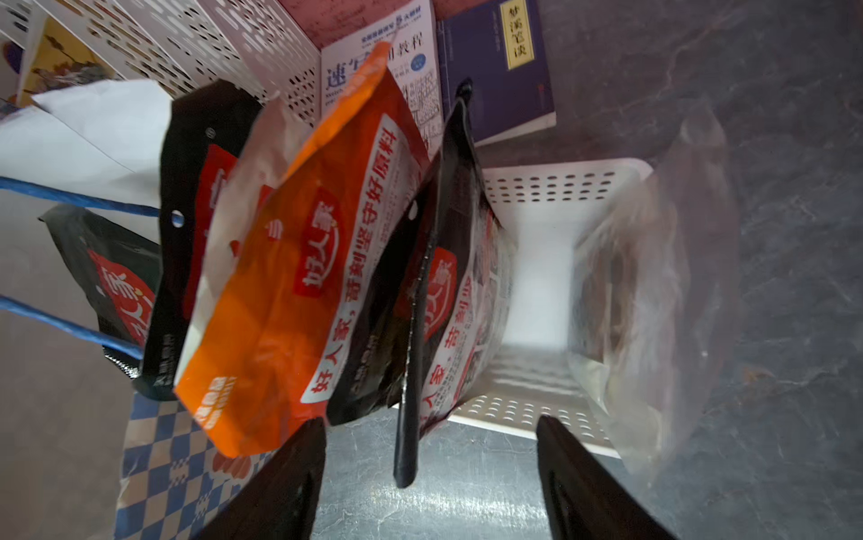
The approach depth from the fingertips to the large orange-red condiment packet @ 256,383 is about 0.033 m.
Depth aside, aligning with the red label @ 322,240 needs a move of 0.051 m left and 0.033 m up.
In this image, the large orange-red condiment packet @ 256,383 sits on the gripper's left.
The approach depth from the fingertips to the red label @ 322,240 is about 0.071 m.
